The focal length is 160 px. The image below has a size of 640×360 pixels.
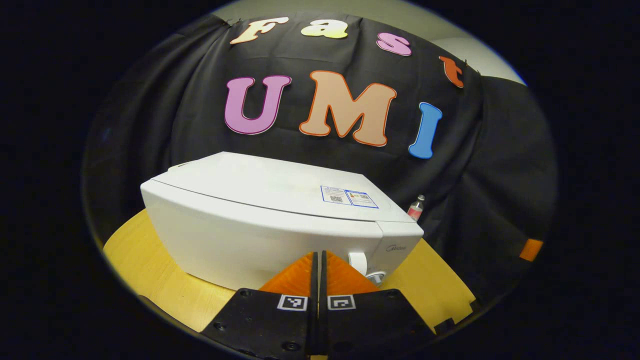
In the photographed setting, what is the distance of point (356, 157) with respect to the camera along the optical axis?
615 millimetres

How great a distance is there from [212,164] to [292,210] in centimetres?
20.3

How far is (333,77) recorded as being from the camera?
1.606ft

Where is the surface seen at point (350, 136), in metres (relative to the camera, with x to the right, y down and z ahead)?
(0.117, -0.202, 0.584)

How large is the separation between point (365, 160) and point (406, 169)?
0.191m

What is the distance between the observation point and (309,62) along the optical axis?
18.55 inches

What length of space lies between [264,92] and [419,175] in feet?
2.534

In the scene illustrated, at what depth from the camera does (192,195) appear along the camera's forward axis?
139 millimetres

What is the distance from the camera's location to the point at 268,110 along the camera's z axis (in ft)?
1.834

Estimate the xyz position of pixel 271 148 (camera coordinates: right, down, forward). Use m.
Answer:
(-0.198, -0.161, 0.617)

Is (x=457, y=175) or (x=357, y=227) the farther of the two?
(x=457, y=175)

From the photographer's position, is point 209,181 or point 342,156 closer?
point 209,181

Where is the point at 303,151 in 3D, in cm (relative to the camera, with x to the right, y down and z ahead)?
(-6.3, -14.2, 61.5)

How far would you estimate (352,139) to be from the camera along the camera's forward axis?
23.18 inches

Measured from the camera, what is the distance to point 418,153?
22.87 inches

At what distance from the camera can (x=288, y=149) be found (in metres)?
0.616

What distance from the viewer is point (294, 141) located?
0.602 m

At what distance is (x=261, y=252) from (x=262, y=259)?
15 millimetres

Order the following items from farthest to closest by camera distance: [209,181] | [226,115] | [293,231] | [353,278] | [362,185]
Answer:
[226,115], [362,185], [209,181], [293,231], [353,278]

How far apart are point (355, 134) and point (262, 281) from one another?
1.930ft

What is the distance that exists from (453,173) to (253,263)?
2.966 feet

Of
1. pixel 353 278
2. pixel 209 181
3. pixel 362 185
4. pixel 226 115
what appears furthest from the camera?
pixel 226 115

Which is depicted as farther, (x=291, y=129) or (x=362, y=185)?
(x=291, y=129)
